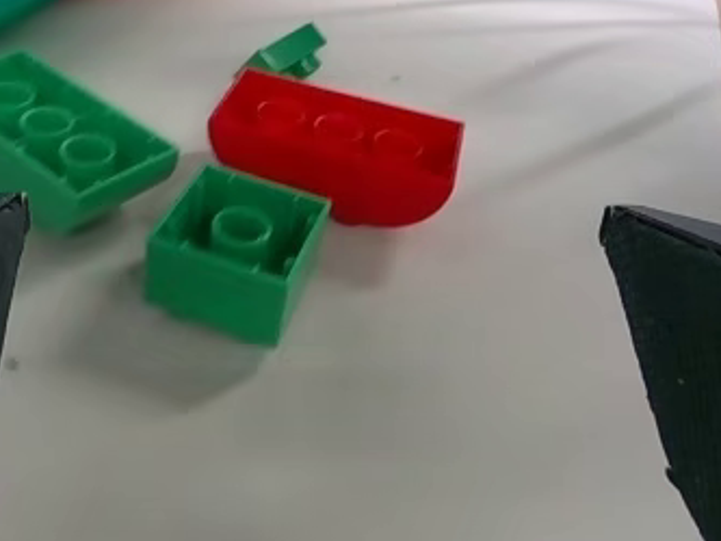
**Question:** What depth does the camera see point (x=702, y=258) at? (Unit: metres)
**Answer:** 0.088 metres

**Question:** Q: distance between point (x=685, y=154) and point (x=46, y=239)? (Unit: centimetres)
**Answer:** 19.3 centimetres

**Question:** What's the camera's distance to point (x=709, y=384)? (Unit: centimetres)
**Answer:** 8.7 centimetres

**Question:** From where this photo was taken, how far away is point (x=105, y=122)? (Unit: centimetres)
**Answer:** 19.8 centimetres

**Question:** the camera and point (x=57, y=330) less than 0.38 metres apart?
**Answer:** yes

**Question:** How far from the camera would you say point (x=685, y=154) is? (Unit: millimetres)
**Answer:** 274 millimetres

